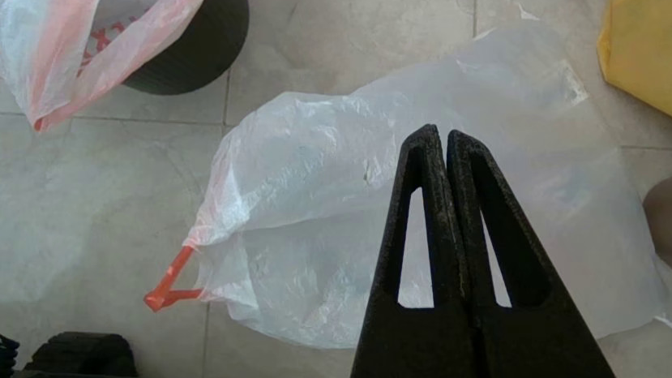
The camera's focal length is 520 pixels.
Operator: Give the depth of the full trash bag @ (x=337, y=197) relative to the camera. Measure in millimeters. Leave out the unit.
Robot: 414
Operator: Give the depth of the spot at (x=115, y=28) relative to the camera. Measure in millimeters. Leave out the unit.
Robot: 409
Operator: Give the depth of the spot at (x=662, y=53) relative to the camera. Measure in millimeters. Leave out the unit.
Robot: 524
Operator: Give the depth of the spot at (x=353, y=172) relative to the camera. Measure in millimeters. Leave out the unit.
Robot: 417
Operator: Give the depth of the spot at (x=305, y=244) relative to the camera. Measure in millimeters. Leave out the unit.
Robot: 425
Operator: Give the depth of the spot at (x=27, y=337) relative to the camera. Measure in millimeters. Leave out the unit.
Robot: 669
